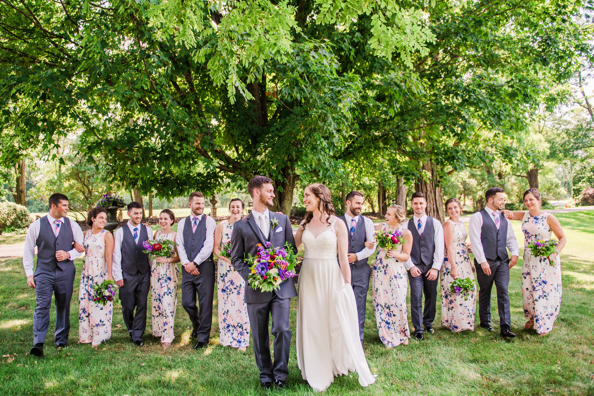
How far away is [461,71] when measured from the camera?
33.6 ft

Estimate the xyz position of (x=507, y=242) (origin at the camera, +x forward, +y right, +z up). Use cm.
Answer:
(588, 351, -74)

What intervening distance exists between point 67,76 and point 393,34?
258 inches

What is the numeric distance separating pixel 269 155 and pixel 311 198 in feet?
13.3

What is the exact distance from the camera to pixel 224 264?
5.66m

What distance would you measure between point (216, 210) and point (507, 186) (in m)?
29.0

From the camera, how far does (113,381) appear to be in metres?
4.31

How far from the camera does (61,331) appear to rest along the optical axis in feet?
18.0

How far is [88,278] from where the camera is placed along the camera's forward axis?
5664mm

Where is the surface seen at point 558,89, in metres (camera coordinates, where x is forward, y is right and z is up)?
(13.77, 10.21, 4.21)

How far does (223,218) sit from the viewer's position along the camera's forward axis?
90.1ft

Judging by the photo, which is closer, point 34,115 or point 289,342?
point 289,342

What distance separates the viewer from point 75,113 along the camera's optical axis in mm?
6973

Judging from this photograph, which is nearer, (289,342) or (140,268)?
(289,342)

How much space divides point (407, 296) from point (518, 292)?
2911 millimetres

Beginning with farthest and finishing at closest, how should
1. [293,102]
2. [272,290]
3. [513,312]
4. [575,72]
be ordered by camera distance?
[575,72] > [293,102] > [513,312] > [272,290]

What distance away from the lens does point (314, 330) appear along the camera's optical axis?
4145 mm

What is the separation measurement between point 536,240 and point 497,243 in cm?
57

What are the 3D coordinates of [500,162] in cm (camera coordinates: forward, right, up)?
(2795, 1611, 277)

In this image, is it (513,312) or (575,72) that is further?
(575,72)

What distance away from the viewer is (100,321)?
560 centimetres

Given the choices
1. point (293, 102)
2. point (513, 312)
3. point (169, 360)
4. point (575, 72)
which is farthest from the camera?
point (575, 72)

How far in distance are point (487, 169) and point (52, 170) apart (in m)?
31.7
